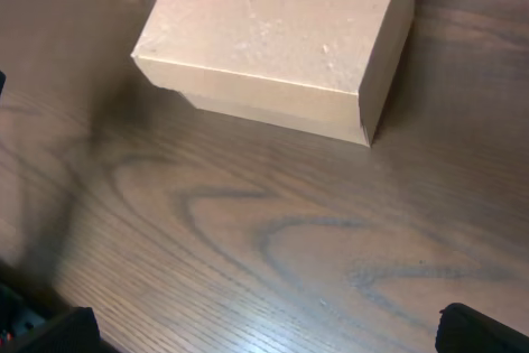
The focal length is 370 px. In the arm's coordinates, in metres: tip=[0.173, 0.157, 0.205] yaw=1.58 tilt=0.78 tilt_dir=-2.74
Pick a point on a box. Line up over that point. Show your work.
Box: at (285, 63)
Where the gripper would land: (358, 313)
Gap right in the picture ≈ -0.026 m
Gap up in the picture ≈ 0.164 m
Picture right, in the arm's axes = (cos(yaw), sin(yaw)) = (cos(1.58), sin(1.58)) = (-0.009, 1.000)
Picture up, in the arm's axes = (-sin(yaw), cos(yaw)) = (-1.000, -0.009)
Move = gap right * picture right + gap up * picture up = -0.026 * (-0.009, 1.000) + 0.164 * (-1.000, -0.009) = (-0.164, -0.027) m
Target = tip + move = (0.173, 0.157) + (-0.164, -0.027) = (0.009, 0.130) m
Distance to move = sqrt((-0.164)^2 + (-0.027)^2) = 0.166 m
Lined up before moving (within 0.02 m)? 0.166 >= 0.02, so no
